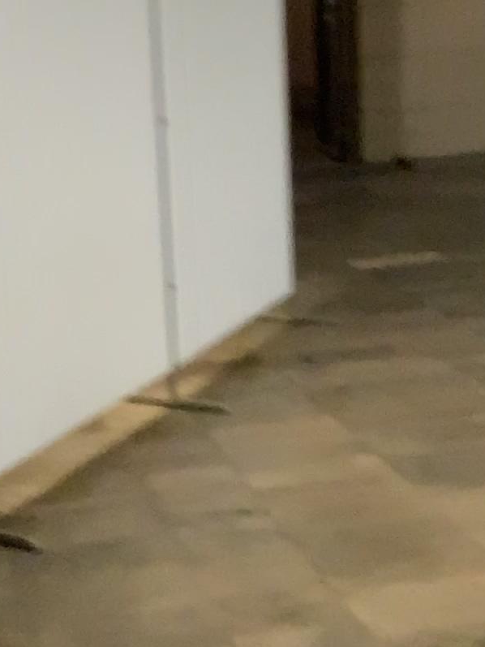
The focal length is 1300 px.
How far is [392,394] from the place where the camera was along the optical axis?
472 cm

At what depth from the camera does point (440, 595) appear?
129 inches

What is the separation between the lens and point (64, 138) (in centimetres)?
401

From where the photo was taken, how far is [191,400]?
4776mm

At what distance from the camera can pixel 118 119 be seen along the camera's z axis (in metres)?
4.31

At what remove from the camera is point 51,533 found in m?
3.72

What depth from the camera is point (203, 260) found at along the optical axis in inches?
196

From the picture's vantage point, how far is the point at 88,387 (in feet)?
14.1

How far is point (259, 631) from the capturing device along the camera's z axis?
10.3ft
